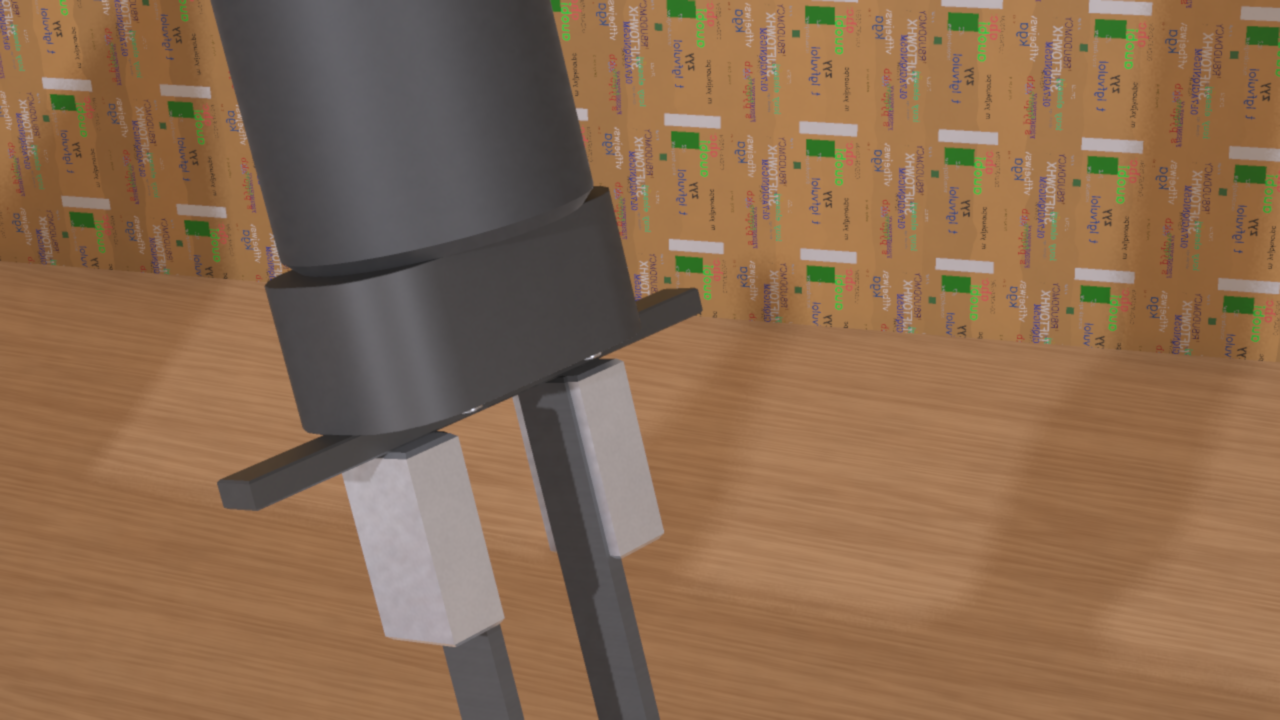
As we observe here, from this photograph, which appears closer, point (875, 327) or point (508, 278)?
point (508, 278)

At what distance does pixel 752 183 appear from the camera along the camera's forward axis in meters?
2.805

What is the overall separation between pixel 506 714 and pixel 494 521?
6.608 feet

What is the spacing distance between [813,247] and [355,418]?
2.394 metres

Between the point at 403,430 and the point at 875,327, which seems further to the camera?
the point at 875,327

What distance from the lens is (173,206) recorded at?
302.9 cm

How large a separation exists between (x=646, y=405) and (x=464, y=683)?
222.1 cm

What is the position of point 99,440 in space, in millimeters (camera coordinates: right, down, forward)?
(-624, 93, 2677)

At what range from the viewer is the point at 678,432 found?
264.1 centimetres

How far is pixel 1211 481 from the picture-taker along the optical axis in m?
2.499

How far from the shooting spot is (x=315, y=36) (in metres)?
0.433

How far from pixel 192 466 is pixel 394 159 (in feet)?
7.318

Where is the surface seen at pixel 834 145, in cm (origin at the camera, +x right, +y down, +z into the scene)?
(23.1, -25.5, 275.5)

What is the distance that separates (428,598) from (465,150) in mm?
90

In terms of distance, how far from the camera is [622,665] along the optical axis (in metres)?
0.502

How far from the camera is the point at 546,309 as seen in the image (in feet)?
1.519

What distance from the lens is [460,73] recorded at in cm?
43.6

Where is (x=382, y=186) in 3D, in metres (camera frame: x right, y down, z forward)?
(-0.049, -0.033, 0.438)

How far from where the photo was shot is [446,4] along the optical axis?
43.4 cm

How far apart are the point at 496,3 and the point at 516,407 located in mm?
99
